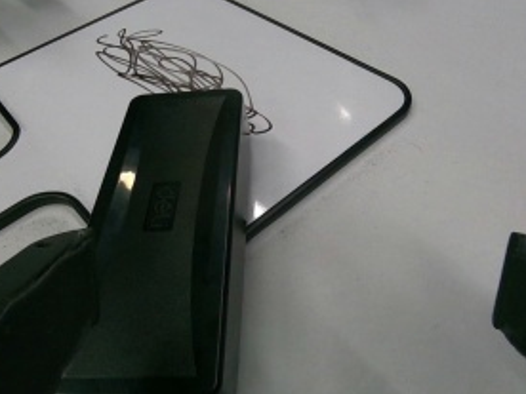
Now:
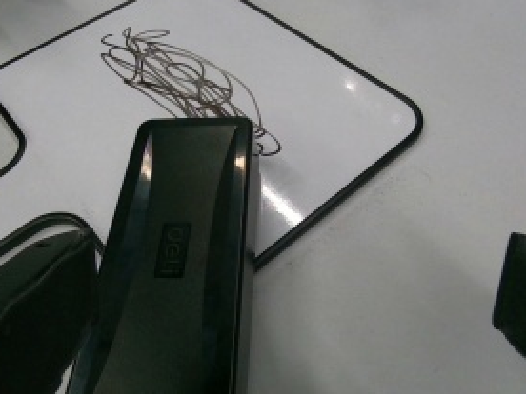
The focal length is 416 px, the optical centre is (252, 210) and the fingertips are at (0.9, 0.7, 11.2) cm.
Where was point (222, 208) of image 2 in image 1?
[211, 170]
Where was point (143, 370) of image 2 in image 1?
[131, 316]
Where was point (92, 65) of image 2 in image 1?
[87, 62]
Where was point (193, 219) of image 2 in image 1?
[183, 178]
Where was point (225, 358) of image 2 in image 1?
[215, 304]
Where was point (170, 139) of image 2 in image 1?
[160, 111]
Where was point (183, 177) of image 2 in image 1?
[173, 143]
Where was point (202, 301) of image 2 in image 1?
[192, 252]
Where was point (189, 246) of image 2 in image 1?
[178, 202]
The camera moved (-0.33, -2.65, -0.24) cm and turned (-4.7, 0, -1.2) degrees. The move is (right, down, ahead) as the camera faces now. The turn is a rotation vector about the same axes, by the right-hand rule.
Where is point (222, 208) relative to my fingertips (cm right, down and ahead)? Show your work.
In image 1: (211, 170)
Lens distortion: small
Without the rotation = (211, 170) rotated by (4.7, 0, 1.2) degrees = (212, 134)
Disparity in y = 134 - 208 = -74 px
Pixels from centre = 134 - 210 = -76 px
Depth = (focal length * move down - pixels from centre * move ahead) / disparity = (416 * (-2.65) - (-76) * (-0.24)) / (-74) = (-1102.4 - 18.24) / (-74) = -1120.64 / (-74) = 15.1 cm
Right of the camera = (x - centre x) * depth / focal length = (222 - 252) * 15.1 / 416 = -1.1 cm
Down from the camera = (y - centre y) * depth / focal length = (208 - 210) * 15.1 / 416 = -0.1 cm
From the fingertips = (right, down, depth) - fingertips = (-1.1, -0.1, 15.1) - (0.9, 0.7, 11.2) = (-2.0, -0.8, 3.9) cm
Between the fingers? no
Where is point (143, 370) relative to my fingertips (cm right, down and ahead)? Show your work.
In image 1: (131, 316)
Lens distortion: small
Without the rotation = (131, 316) rotated by (4.7, 0, 1.2) degrees = (131, 278)
Disparity in y = 278 - 370 = -92 px
Pixels from centre = 278 - 210 = 68 px
Depth = (focal length * move down - pixels from centre * move ahead) / disparity = (416 * (-2.65) - 68 * (-0.24)) / (-92) = (-1102.4 - (-16.32)) / (-92) = -1086.08 / (-92) = 11.8 cm
Right of the camera = (x - centre x) * depth / focal length = (143 - 252) * 11.8 / 416 = -3.1 cm
Down from the camera = (y - centre y) * depth / focal length = (370 - 210) * 11.8 / 416 = 4.5 cm
From the fingertips = (right, down, depth) - fingertips = (-3.1, 4.5, 11.8) - (0.9, 0.7, 11.2) = (-4.0, 3.8, 0.6) cm
Between the fingers? no
